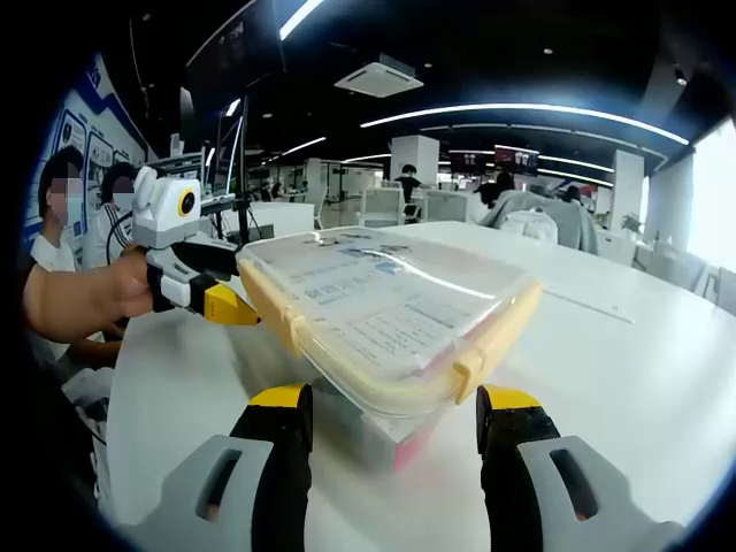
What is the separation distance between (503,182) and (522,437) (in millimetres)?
2716

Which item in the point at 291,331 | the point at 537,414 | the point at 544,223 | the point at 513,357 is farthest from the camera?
the point at 544,223

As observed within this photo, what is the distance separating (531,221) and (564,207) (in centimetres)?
23.2

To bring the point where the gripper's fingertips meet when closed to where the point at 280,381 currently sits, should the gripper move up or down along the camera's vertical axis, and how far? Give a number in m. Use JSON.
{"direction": "down", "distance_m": 0.025}

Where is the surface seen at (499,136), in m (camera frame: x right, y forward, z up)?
(2.272, 4.251, 3.119)

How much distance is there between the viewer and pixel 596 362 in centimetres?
18.3

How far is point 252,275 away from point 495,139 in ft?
18.524

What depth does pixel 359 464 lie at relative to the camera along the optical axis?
11.0 cm

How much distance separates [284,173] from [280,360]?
5667mm

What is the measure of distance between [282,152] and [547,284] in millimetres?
5745

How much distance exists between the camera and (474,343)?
91 mm

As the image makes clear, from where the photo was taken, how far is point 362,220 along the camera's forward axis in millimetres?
2542

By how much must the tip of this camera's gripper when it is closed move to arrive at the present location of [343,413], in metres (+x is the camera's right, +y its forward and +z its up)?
(-0.046, 0.018, -0.035)

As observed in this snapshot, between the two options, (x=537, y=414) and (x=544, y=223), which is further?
(x=544, y=223)

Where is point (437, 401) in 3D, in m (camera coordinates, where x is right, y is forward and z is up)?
(0.014, 0.072, -0.040)

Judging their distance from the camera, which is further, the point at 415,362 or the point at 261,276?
the point at 261,276

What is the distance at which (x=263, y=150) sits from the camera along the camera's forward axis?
4390mm

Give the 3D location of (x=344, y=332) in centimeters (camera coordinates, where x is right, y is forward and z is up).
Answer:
(-2.0, 9.6, -2.1)

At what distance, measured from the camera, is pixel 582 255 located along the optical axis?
0.650m

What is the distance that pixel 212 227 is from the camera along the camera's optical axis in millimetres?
1306

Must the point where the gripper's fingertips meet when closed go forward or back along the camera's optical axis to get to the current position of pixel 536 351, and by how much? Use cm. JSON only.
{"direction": "forward", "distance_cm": 8.5}

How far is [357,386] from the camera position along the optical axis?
0.245 feet

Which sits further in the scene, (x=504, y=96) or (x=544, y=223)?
(x=504, y=96)

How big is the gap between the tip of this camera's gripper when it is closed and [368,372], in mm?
60

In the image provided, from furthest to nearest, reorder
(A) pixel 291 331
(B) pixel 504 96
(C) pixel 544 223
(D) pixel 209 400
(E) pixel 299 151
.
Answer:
(E) pixel 299 151 > (B) pixel 504 96 > (C) pixel 544 223 > (D) pixel 209 400 > (A) pixel 291 331

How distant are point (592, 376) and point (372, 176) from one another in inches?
206.86

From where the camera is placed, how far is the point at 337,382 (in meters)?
0.081
